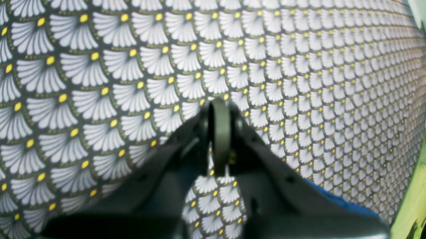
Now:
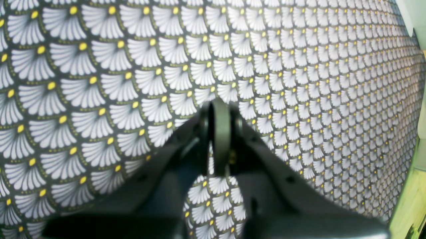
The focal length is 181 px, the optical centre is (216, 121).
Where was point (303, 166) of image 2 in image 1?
[313, 157]
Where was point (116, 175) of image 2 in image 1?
[120, 160]
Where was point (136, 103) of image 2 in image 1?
[141, 83]
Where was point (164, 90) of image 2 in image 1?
[171, 70]
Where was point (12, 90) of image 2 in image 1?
[10, 65]
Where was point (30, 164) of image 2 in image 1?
[28, 145]
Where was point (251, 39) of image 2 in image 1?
[262, 19]
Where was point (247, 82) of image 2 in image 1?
[258, 66]
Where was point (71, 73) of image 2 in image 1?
[71, 47]
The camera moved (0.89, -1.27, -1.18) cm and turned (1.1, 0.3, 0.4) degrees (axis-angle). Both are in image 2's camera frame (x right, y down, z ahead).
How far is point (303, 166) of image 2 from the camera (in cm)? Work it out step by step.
Same point in image 1: (313, 157)
Lens distortion: small
Corrected for the turn = (313, 157) rotated by (-1.1, -0.3, -0.4) degrees = (312, 160)
Shift in x = 312 - 303 = 9 px, too small to triangulate
Depth ~ 29.3 cm
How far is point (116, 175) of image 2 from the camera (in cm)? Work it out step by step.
Same point in image 1: (120, 160)
Lens distortion: small
Corrected for the turn = (120, 160) rotated by (-1.1, -0.3, -0.4) degrees = (119, 164)
Shift in y = 164 - 175 = -11 px
Pixels from centre = 164 - 121 = 43 px
Depth = (focal length * move down - pixels from centre * move ahead) / shift = (181 * (-1.27) - 43 * (-1.18)) / (-11) = (-229.87 - (-50.74)) / (-11) = -179.13 / (-11) = 16.3 cm
